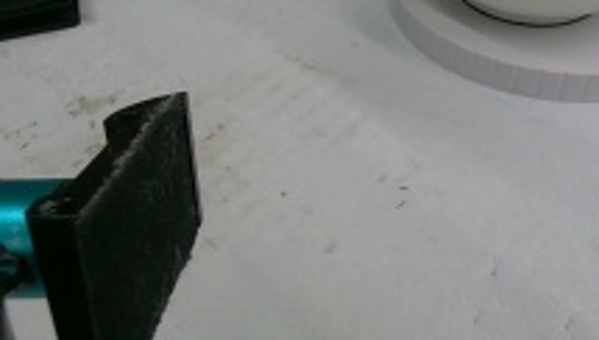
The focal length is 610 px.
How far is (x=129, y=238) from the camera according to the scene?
0.287 feet

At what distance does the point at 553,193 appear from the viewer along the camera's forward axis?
21.9 centimetres

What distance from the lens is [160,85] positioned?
0.917ft

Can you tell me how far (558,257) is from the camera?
199 mm

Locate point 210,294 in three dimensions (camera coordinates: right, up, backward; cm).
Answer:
(-2.8, -3.9, -19.5)

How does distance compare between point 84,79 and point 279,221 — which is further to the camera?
point 84,79

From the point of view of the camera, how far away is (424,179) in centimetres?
22.9

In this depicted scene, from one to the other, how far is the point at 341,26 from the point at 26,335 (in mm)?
195

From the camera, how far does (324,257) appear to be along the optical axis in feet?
0.659

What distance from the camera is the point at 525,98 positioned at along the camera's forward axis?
259 millimetres

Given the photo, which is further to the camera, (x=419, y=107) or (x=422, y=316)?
(x=419, y=107)

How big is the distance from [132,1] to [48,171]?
13.0 centimetres

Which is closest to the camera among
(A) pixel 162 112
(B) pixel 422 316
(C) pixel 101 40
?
(A) pixel 162 112

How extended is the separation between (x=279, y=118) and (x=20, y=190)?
0.560ft

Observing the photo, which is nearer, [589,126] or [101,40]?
[589,126]

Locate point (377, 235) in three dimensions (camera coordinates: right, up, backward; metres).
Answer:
(0.027, -0.023, -0.207)

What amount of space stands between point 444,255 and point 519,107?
9.0 cm

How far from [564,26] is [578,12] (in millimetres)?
19

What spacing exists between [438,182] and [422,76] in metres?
0.065

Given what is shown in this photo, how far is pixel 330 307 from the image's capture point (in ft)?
0.615

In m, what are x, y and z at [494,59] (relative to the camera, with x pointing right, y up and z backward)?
(0.086, 0.048, -0.257)

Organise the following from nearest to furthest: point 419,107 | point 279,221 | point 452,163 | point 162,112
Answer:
point 162,112, point 279,221, point 452,163, point 419,107

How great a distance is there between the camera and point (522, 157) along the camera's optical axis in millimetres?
234
